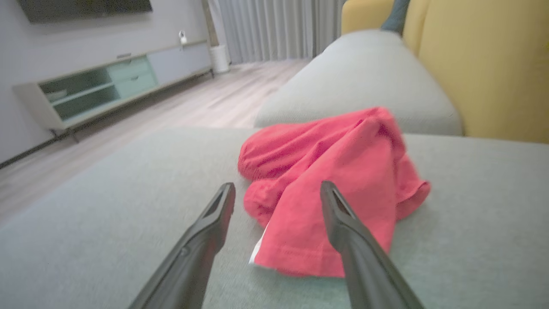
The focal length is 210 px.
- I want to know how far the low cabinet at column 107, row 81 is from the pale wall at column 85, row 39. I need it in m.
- Approximately 0.48 m
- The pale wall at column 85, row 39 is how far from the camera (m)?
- Approximately 1.86 m
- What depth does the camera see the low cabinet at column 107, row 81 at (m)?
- Approximately 1.85 m
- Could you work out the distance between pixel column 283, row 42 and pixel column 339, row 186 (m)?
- Approximately 3.96 m
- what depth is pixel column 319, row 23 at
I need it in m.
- Approximately 3.17 m
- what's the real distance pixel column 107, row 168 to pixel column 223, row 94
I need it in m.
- Approximately 2.00 m
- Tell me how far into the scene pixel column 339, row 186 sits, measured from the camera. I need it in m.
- Approximately 0.17 m
